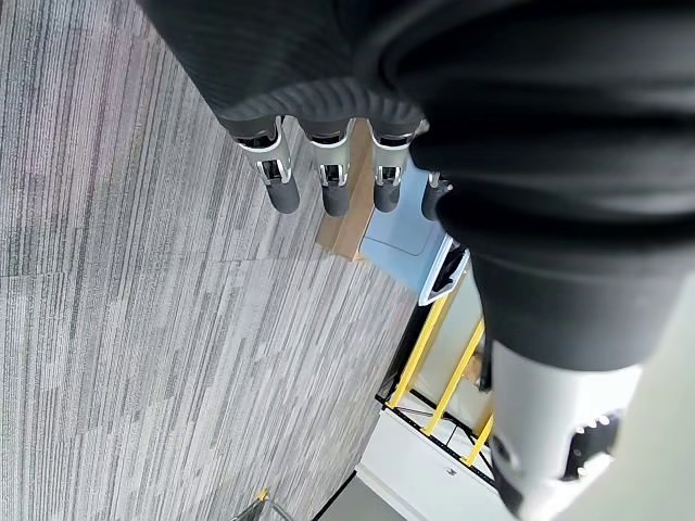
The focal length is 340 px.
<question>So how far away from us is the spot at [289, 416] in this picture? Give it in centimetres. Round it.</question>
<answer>144 cm</answer>
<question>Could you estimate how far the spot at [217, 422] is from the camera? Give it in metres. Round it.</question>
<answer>1.05 m</answer>
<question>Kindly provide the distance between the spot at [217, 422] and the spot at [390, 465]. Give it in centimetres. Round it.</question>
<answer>212 cm</answer>
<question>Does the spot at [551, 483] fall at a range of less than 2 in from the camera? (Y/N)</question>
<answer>N</answer>
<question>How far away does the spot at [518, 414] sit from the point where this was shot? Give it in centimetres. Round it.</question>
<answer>7 cm</answer>
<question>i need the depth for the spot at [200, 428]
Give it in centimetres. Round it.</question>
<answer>100 cm</answer>
